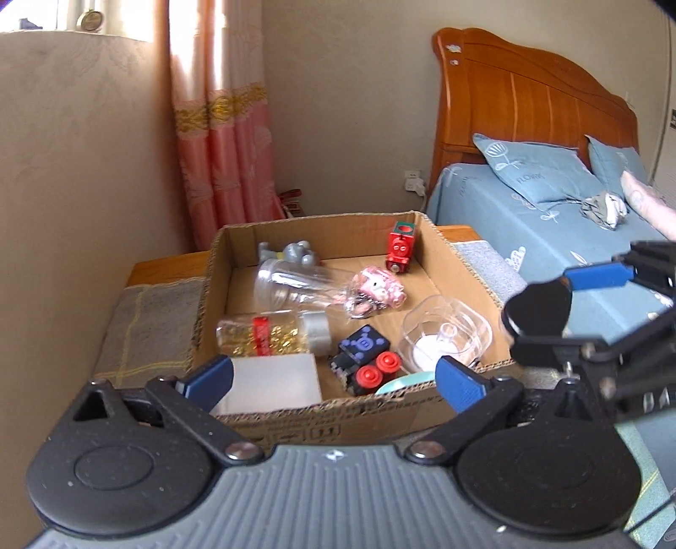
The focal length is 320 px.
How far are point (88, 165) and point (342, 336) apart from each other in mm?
360

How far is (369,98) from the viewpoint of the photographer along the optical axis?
3.775 feet

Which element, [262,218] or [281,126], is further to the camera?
[281,126]

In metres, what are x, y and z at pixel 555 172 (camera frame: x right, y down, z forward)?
(0.923, -0.462, 1.021)

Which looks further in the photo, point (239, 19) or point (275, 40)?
point (275, 40)

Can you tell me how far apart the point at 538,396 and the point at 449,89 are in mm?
1304

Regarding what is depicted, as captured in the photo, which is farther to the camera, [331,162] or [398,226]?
[331,162]

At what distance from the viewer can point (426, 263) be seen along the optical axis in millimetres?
387

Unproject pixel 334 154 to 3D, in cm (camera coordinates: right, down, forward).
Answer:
(-0.1, -55.4, 128.2)

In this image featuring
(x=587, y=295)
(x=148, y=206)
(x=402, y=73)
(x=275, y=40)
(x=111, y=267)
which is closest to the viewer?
(x=111, y=267)

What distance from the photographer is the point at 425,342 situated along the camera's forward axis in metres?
0.288

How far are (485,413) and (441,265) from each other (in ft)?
0.967

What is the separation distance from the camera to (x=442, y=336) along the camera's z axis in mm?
270

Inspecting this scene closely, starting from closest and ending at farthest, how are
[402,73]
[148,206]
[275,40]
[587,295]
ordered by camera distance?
1. [148,206]
2. [587,295]
3. [275,40]
4. [402,73]

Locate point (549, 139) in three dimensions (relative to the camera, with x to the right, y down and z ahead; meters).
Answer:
(1.065, -0.711, 1.175)

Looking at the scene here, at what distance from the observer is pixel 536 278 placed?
0.752 m

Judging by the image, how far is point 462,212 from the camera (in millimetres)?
1104

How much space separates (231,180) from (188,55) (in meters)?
0.286

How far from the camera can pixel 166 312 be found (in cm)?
33.2

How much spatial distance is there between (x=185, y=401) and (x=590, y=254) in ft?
3.245

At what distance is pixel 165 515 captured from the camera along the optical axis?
0.037m

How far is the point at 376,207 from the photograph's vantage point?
149.0 centimetres

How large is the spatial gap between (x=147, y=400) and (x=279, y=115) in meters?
1.276
